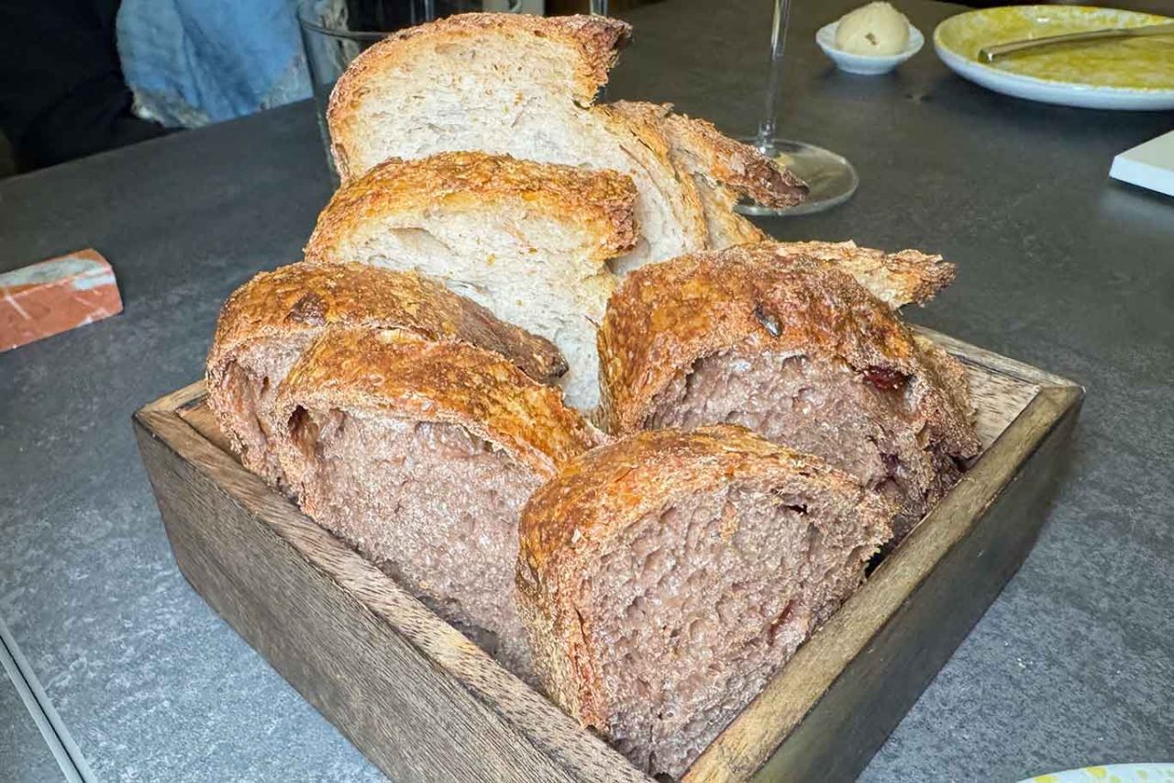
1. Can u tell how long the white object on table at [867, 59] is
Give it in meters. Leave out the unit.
0.060
